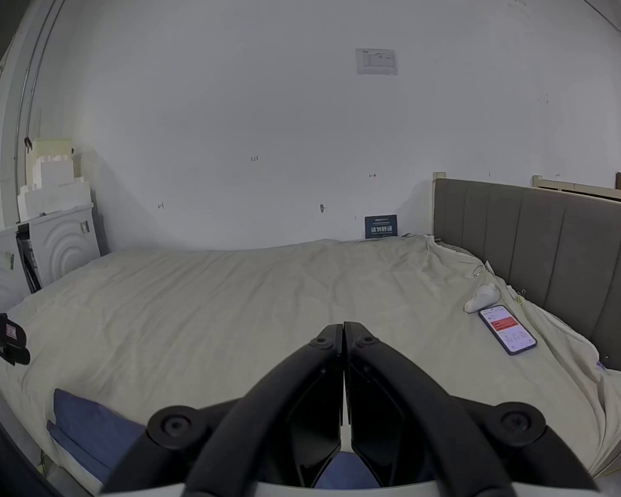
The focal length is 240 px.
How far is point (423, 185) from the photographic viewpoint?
1.15 meters

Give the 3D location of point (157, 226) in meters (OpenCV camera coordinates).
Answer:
(-0.967, -0.108, 1.331)

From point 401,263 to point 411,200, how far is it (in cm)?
50.9

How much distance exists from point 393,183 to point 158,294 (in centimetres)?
117.0

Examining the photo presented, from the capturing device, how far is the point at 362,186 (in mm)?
1181

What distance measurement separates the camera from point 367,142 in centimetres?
110.9

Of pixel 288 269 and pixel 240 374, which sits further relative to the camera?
pixel 288 269

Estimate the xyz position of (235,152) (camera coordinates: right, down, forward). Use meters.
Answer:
(-0.411, -0.492, 1.172)

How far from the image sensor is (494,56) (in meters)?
0.84

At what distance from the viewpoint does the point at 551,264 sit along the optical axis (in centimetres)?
35.8

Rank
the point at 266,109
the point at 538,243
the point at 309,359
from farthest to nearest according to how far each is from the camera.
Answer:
1. the point at 266,109
2. the point at 538,243
3. the point at 309,359

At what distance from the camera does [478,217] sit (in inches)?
26.83

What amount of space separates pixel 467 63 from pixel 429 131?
55.0 cm

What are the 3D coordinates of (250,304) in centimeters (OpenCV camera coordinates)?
(-17.6, 16.4, 68.5)

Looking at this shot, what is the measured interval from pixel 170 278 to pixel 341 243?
2.587 feet

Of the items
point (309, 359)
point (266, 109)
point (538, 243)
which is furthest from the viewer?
point (266, 109)

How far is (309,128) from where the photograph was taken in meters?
1.11

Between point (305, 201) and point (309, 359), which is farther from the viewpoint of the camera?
point (305, 201)

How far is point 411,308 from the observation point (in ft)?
1.86

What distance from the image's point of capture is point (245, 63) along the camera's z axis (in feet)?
3.33

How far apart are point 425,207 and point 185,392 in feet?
4.22

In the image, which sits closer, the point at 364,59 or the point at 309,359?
the point at 309,359

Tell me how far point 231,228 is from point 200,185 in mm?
302
